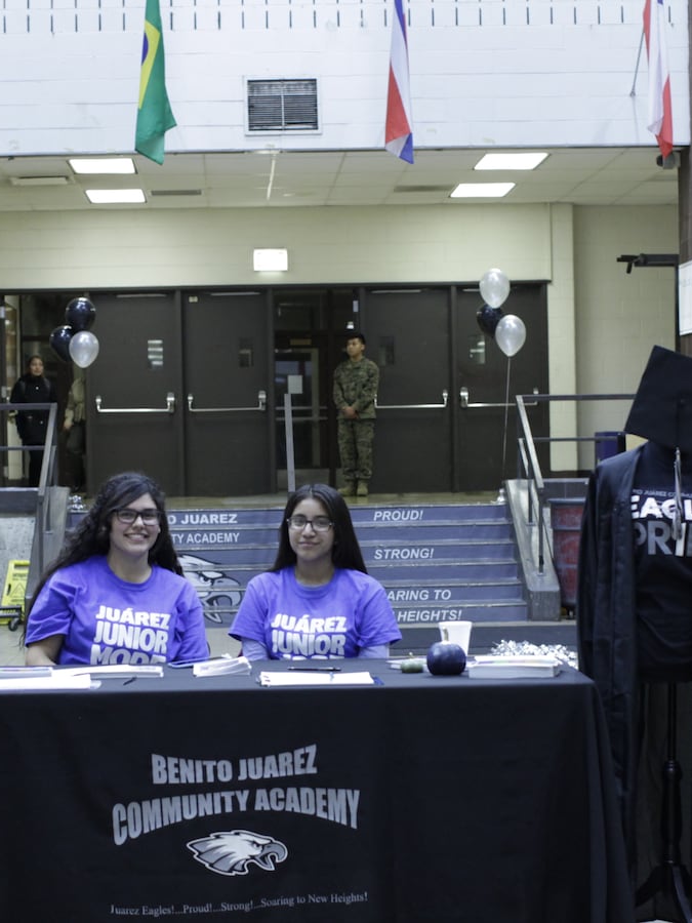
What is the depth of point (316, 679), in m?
3.863
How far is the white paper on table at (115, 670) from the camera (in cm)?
406.2
